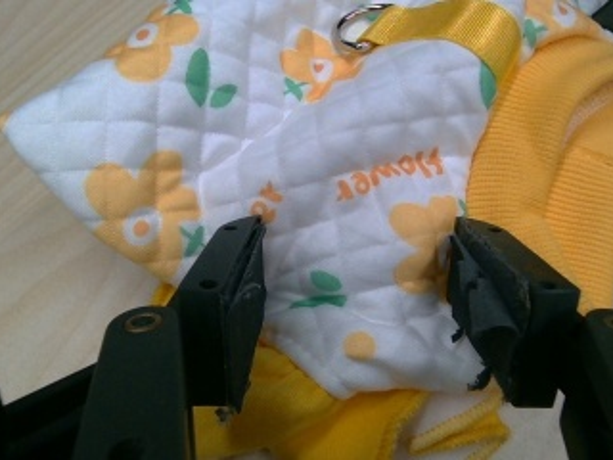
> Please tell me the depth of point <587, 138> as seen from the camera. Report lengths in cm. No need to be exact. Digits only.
10
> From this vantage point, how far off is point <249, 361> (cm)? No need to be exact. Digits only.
8
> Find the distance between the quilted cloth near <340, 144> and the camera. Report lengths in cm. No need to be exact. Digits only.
9
